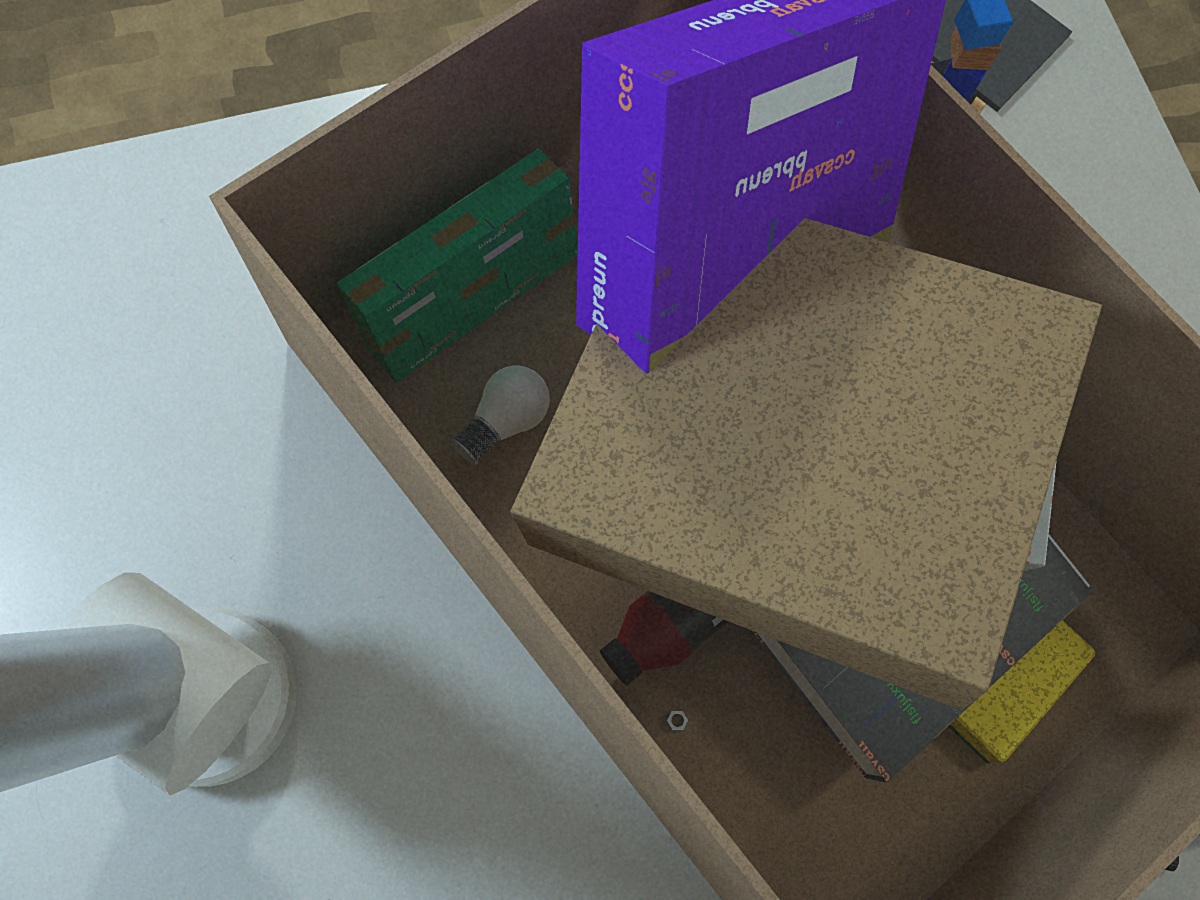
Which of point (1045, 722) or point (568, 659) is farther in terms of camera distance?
point (1045, 722)

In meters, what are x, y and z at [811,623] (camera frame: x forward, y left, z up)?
(0.565, -0.107, -0.087)

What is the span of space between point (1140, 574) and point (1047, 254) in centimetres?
27.8

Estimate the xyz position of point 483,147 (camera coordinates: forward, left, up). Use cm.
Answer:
(79.4, 8.2, 21.4)

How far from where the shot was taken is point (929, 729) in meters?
0.726

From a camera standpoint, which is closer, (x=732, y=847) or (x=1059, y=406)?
(x=732, y=847)

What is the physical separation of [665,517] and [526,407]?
0.759ft

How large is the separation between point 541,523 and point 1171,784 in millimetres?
384

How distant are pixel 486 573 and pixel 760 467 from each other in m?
0.186

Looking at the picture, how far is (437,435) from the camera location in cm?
83.2

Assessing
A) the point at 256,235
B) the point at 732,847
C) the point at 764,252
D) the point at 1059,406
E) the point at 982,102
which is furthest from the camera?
the point at 982,102

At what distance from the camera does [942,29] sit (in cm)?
96.1

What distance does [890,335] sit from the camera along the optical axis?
619 mm

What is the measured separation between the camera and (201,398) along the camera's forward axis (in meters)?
0.832

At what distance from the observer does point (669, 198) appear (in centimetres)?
55.6

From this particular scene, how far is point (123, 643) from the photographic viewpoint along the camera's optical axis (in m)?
0.573

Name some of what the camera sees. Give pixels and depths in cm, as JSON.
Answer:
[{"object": "bulb", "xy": [504, 411], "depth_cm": 79.6}]

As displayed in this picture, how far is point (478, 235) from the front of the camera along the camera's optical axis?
774mm
